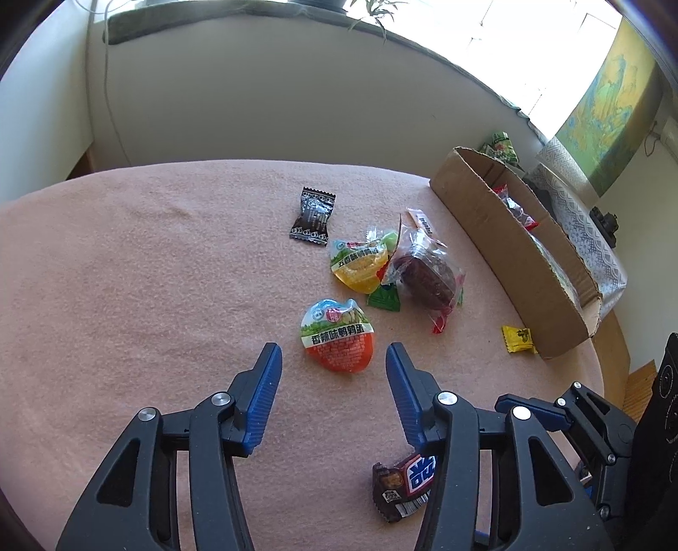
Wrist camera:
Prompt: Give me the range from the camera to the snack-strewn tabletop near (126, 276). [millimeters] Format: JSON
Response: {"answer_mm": 128}

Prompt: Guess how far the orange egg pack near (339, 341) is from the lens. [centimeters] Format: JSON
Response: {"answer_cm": 13.9}

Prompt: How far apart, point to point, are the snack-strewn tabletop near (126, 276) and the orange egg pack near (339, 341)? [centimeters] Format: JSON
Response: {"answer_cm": 14.0}

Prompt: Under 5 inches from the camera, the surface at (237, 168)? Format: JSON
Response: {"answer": false}

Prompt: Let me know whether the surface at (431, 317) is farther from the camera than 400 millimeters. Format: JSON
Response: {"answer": false}

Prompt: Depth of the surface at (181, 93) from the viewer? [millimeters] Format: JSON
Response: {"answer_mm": 378}

